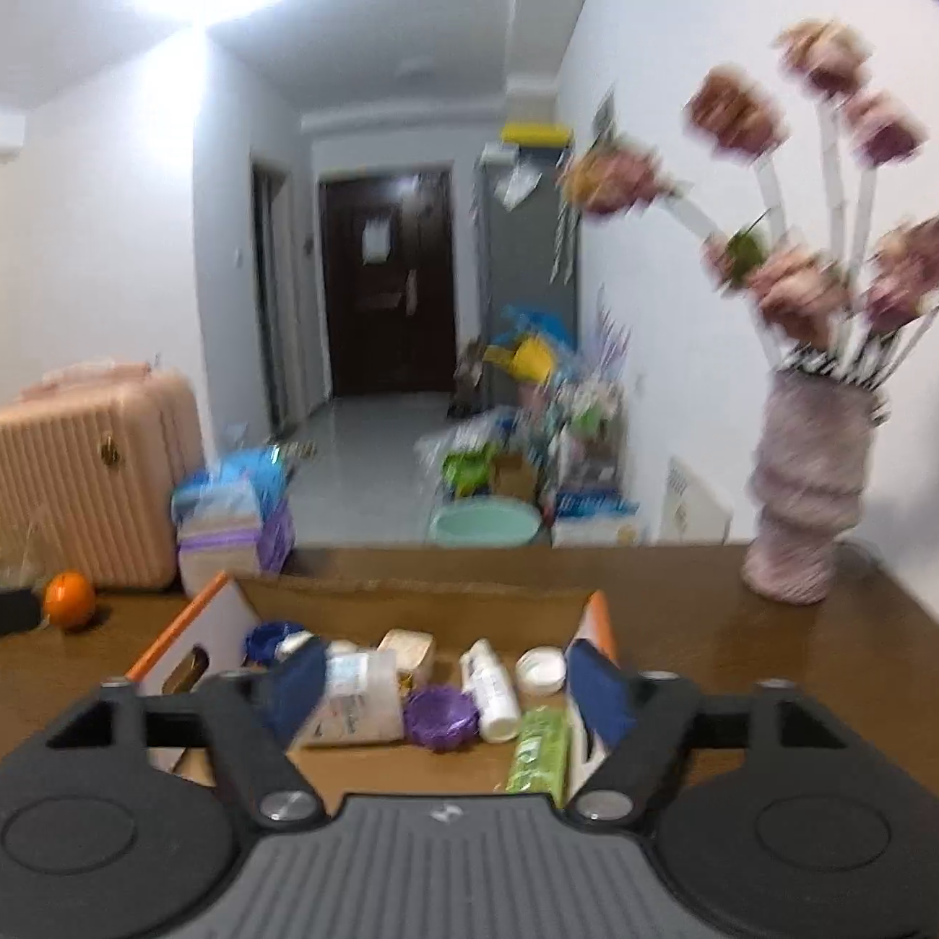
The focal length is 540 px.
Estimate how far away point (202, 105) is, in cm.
196.3
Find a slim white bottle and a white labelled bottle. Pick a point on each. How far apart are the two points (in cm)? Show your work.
Slim white bottle: pixel (490, 689), depth ≈ 37.6 cm
White labelled bottle: pixel (353, 696), depth ≈ 33.3 cm
Gap in the image plane ≈ 9.2 cm
Depth gap = 37.6 − 33.3 = 4.3 cm
Straight-line distance = √(gap in the image plane² + depth gap²) = √(9.2² + 4.3²) = 10.2 cm
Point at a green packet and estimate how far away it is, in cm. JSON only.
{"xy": [538, 747], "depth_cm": 31.8}
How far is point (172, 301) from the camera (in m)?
2.315
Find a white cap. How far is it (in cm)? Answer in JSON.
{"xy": [540, 669], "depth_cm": 40.9}
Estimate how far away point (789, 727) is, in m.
0.076
